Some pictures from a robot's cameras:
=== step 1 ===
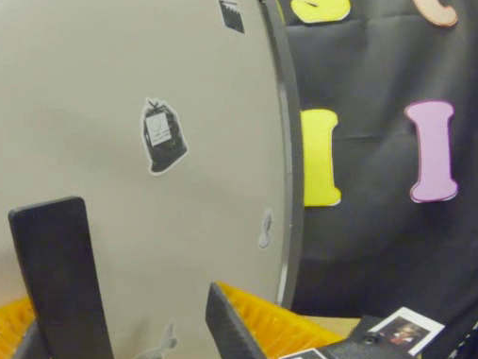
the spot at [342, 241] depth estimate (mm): 853
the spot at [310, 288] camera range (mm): 878
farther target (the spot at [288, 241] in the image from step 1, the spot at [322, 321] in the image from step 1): spot at [322, 321] in the image from step 1
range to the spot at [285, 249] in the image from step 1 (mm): 398
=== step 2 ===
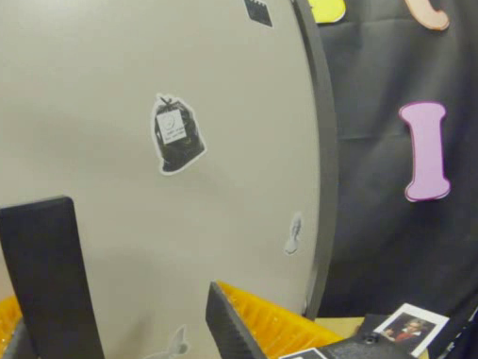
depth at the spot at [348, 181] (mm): 840
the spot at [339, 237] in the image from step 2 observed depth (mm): 855
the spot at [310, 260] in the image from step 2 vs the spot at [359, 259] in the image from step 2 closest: spot at [310, 260] in the image from step 2
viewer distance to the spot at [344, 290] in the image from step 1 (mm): 856
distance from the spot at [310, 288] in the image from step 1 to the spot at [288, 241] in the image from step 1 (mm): 575
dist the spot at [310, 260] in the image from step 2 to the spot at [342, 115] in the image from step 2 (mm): 568
